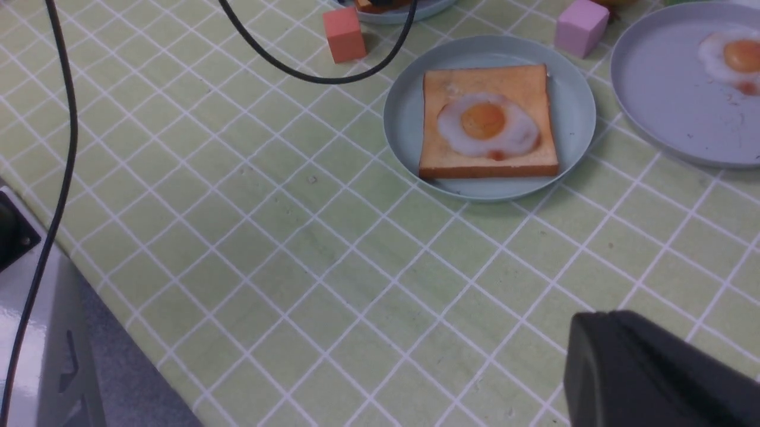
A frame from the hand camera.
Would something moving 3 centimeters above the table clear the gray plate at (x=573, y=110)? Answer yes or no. Yes.
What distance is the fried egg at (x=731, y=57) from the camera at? 49.3 centimeters.
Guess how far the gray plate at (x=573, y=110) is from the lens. 48.9 centimeters.
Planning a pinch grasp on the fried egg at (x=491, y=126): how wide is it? 8.7 centimeters.
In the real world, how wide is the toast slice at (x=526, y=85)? 10.9 centimeters.
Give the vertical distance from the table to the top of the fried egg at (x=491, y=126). 2.6 centimeters.
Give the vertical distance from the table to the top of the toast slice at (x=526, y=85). 2.2 centimeters.
